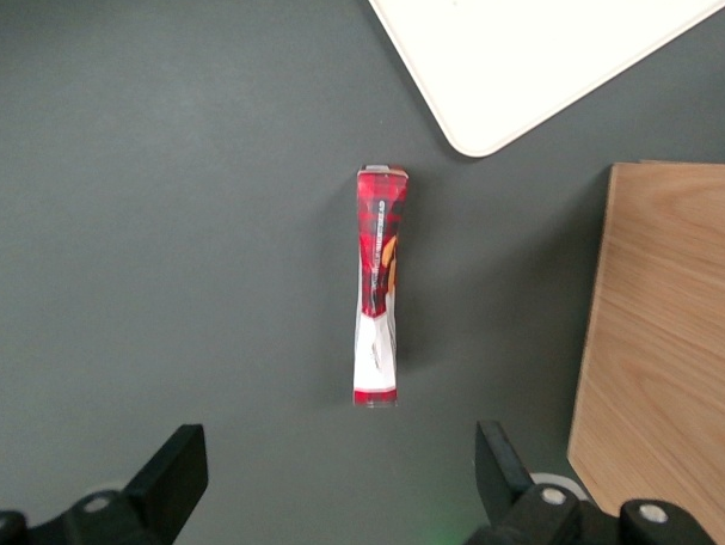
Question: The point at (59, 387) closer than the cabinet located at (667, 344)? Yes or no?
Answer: no

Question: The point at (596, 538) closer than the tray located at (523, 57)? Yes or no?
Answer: yes

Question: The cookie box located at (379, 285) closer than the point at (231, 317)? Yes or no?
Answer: yes

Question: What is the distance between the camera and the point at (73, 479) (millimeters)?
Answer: 560 mm

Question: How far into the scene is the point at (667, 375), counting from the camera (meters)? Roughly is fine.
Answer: 0.37 m

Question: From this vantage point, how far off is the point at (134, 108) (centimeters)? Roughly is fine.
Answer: 45 cm

